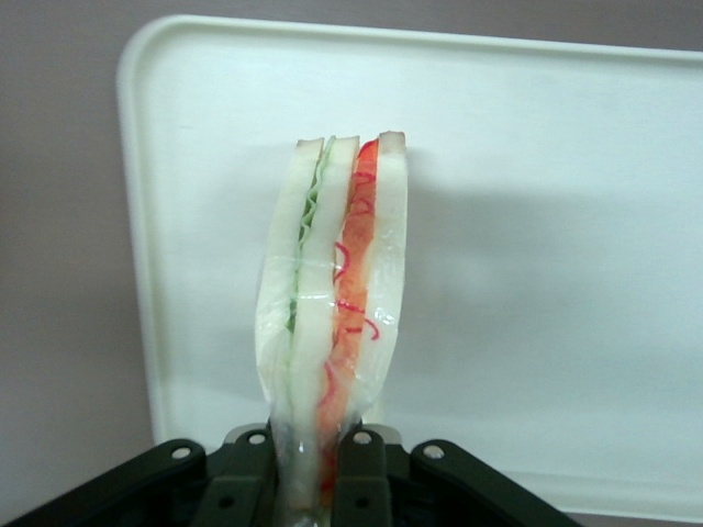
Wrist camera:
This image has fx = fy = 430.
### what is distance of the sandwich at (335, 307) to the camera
12.5 cm.

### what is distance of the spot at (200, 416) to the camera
27.0 cm.

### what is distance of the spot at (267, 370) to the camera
12.3 cm.

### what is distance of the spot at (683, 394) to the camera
25.2 cm.

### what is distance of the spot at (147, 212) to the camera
22.9 cm.

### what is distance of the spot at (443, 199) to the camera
21.9 cm.

